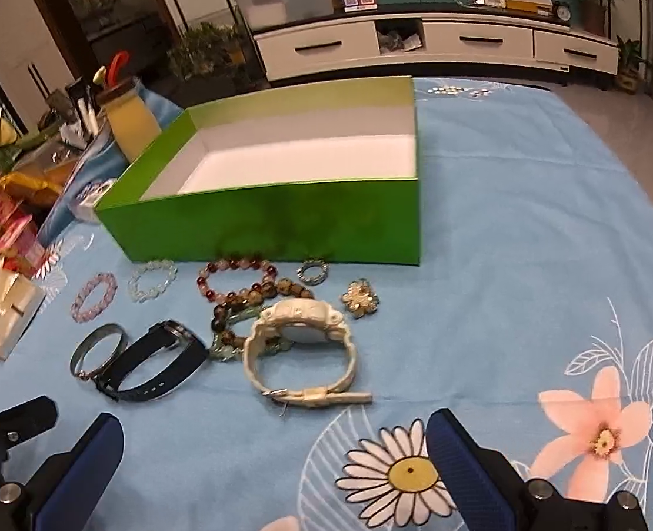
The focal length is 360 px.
Tell me how far into the scene the spot at (510, 331) sits, measured from the camera. In cm, please. Just the number. Answer: 21
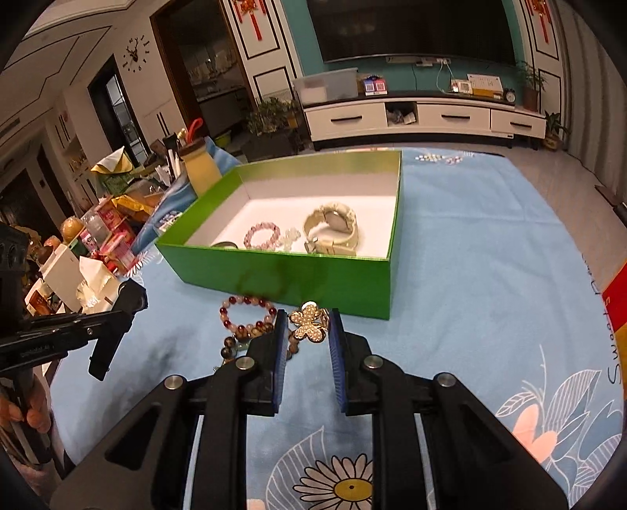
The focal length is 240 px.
Tell me how far into the scene the spot at (320, 243) sits, measured from the camera. In cm, please. Just the number. Answer: 26
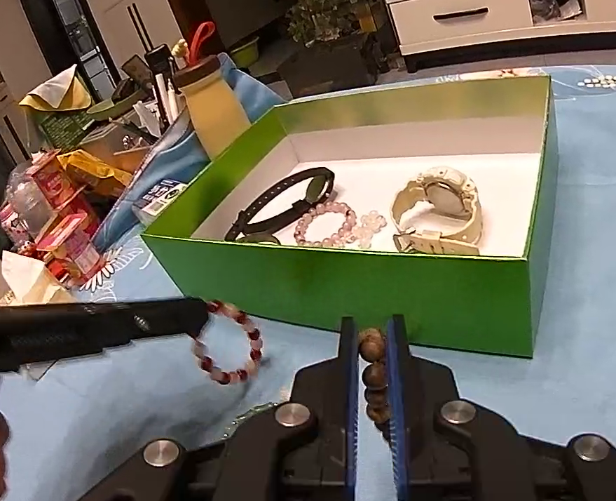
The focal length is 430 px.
Tell me how far into the scene the spot at (249, 57) sits, measured from the camera. In cm, please. Just the number. Answer: 317
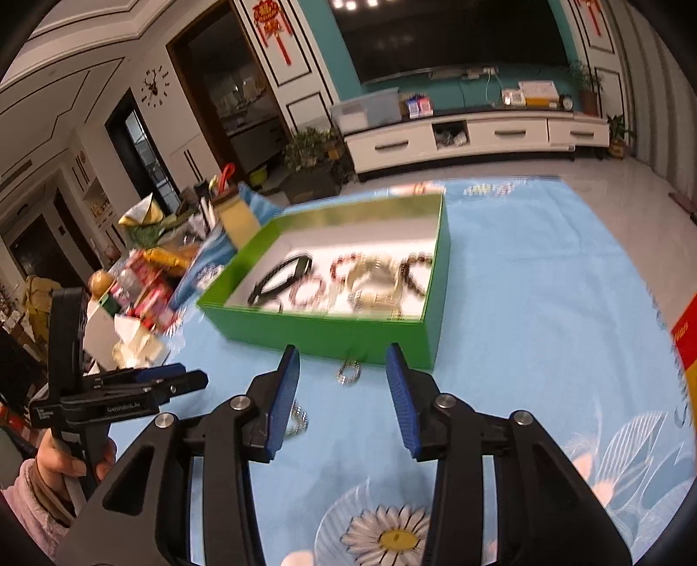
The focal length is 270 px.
Tell me how far into the scene the spot at (471, 169) sits, measured from the camera. In cm, please. Just the number. Answer: 154
